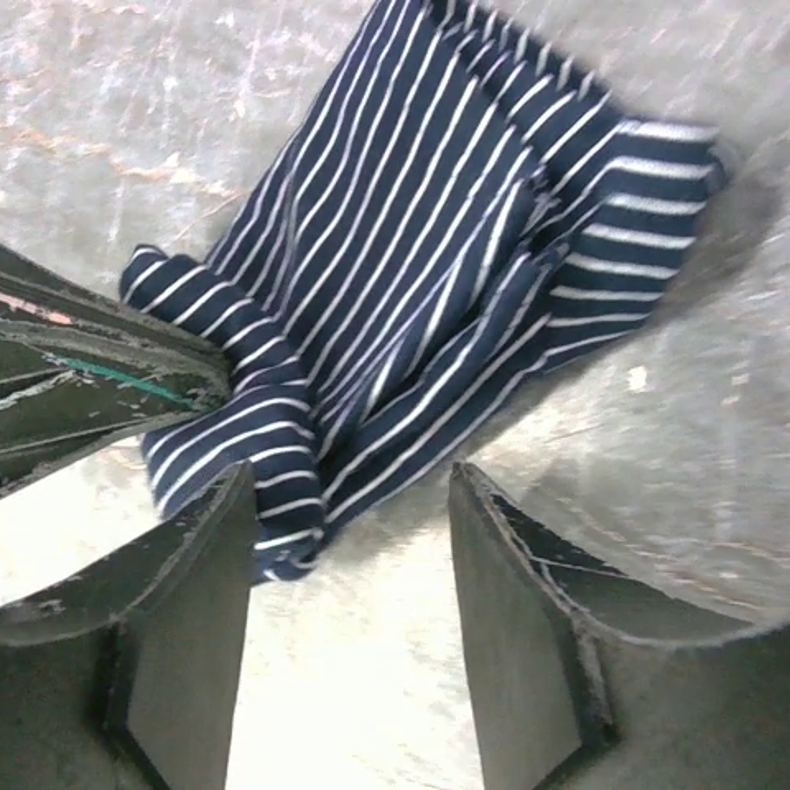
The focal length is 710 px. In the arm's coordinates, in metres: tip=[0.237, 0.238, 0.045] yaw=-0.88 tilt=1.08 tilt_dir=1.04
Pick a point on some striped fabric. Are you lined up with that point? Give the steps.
Striped fabric: at (423, 320)
Going straight down, the gripper lands at: (405, 475)
Offset right in the image: about 0.012 m
Offset up in the image: about 0.034 m
Image right, in the arm's axes = (cos(yaw), sin(yaw)) = (cos(-0.88), sin(-0.88)) = (0.637, -0.771)
Image up, in the arm's axes = (-sin(yaw), cos(yaw)) = (0.771, 0.637)
Move = offset right * image right + offset up * image up = 0.012 * (0.637, -0.771) + 0.034 * (0.771, 0.637) = (0.034, 0.012) m
Goal = tip + move = (0.237, 0.238) + (0.034, 0.012) = (0.271, 0.250) m
Distance to move = sqrt(0.034^2 + 0.012^2) = 0.036 m
Lined up (within 0.02 m)? 0.036 >= 0.02, so no
